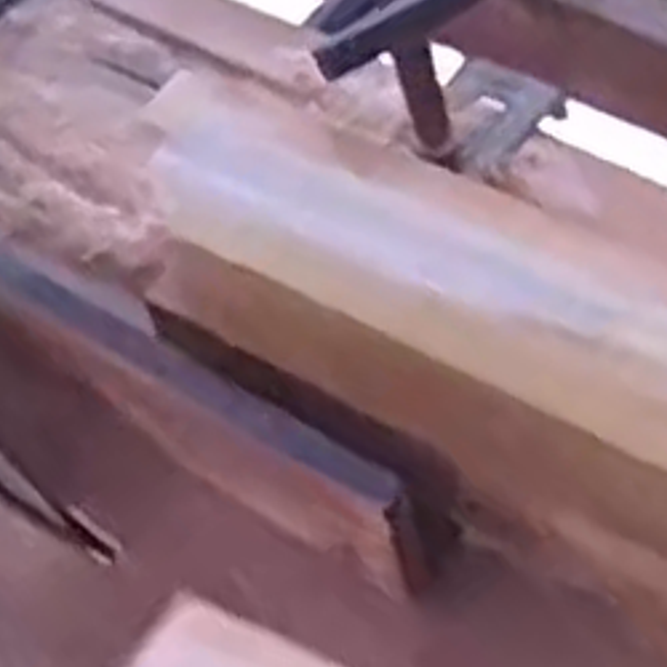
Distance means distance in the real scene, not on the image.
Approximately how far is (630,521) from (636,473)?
0.78 inches

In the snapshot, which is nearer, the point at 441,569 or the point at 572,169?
the point at 441,569

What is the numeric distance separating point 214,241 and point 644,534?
23.7cm

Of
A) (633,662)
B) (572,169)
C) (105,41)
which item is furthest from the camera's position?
(105,41)

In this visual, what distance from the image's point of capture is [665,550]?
682mm

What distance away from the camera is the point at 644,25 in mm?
1015

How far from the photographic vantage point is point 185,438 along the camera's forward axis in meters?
0.783

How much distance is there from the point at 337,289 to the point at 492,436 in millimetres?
94

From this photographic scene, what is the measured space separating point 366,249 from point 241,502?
0.138m

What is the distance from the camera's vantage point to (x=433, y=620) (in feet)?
2.389

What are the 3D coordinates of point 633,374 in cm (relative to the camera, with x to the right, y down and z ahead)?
(12.0, 1.7, 66.0)

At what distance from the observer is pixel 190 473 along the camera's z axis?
2.547 feet

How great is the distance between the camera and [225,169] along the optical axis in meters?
0.745

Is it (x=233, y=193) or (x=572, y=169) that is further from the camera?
(x=572, y=169)

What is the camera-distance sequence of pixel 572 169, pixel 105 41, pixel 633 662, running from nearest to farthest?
pixel 633 662
pixel 572 169
pixel 105 41

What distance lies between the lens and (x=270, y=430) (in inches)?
27.71

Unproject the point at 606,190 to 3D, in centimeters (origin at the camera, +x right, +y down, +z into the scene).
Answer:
(14.0, -7.3, 83.7)

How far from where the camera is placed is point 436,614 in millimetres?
729

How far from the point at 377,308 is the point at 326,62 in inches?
5.68

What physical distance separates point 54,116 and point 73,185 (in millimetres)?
57

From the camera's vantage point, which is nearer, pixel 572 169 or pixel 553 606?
pixel 553 606

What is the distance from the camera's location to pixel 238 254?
0.756 m

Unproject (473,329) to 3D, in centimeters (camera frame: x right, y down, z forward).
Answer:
(5.9, -0.2, 69.5)
